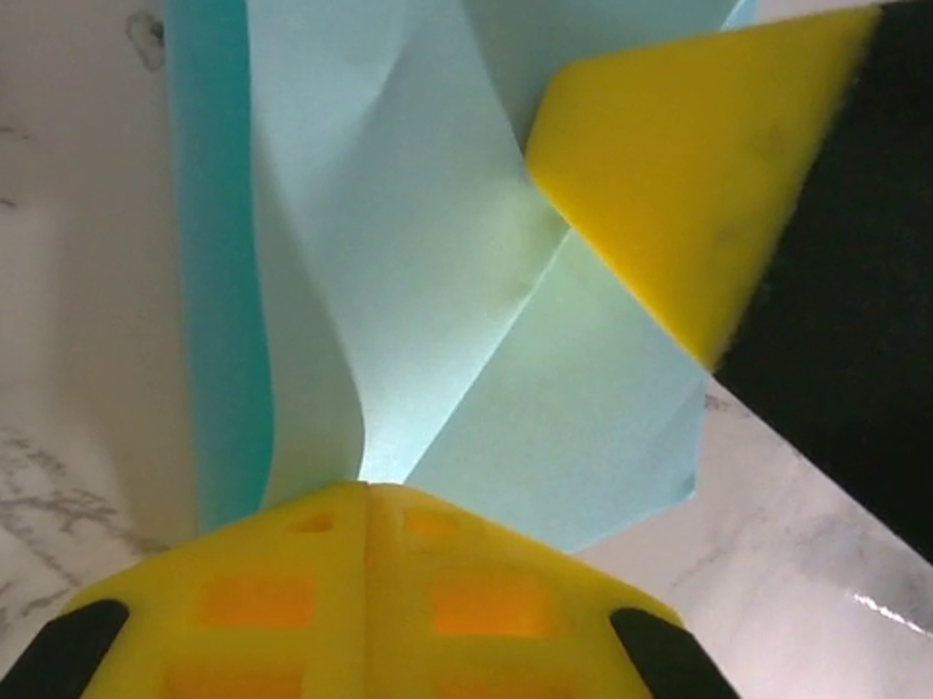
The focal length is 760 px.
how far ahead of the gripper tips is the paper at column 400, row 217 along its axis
16 millimetres
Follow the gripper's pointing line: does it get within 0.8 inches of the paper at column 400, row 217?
No
